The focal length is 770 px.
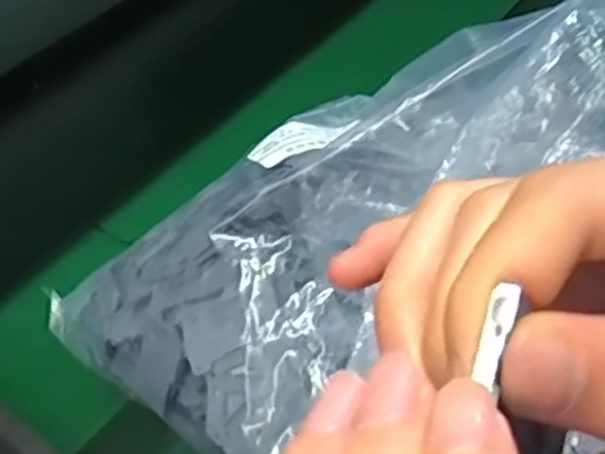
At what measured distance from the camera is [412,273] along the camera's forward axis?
136 millimetres

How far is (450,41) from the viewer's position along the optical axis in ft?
1.359

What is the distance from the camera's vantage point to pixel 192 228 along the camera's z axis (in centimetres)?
43.7

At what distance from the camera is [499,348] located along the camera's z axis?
10.8cm

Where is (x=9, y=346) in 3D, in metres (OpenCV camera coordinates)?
(-0.175, 0.071, 0.518)

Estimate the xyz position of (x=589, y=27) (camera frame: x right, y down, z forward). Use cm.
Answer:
(11.3, -7.9, 28.3)

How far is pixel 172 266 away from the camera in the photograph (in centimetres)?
43.6

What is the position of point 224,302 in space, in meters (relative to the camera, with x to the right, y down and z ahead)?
(-0.036, 0.036, 0.399)

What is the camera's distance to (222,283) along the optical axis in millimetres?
401

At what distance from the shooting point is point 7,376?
0.508 meters

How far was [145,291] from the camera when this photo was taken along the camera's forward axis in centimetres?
43.6

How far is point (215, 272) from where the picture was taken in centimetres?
40.6
